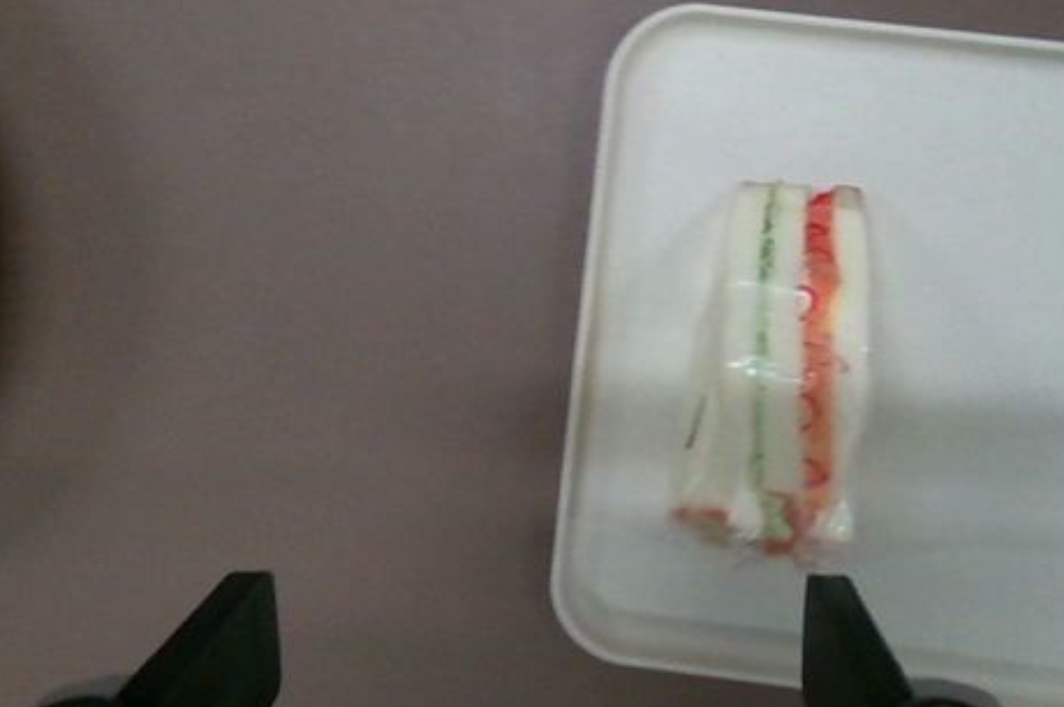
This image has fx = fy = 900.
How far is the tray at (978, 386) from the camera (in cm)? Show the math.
Actual size: about 25.5 cm
Endpoints: (948, 677), (1014, 40)
Size in pixels = sqrt((1014 - 948)^2 + (677 - 40)^2) = 640 px
Distance = focal length * actual size / size in pixels = 900 * 25.5 / 640 = 35.9 cm
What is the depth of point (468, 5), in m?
0.36
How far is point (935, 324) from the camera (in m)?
0.35
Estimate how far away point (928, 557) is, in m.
0.36
